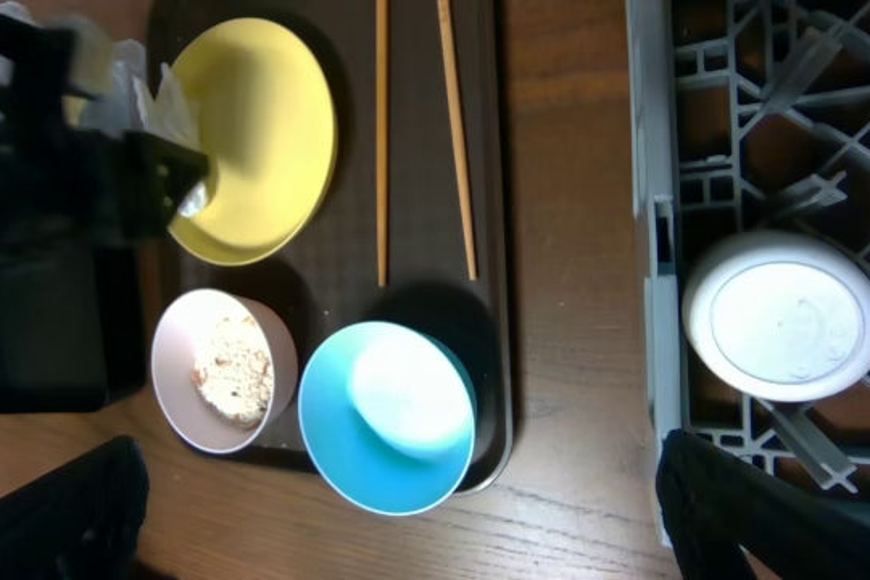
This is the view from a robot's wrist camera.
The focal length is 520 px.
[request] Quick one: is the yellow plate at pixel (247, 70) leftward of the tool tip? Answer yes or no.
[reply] Yes.
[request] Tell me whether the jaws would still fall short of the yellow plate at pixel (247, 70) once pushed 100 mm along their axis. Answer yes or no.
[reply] Yes.
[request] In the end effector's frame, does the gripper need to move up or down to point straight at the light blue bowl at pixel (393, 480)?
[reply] Down.
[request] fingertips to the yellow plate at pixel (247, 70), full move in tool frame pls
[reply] Left by 11.4 cm, up by 5.7 cm, forward by 36.4 cm.
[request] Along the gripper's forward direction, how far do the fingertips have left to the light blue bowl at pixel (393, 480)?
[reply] 19.0 cm.
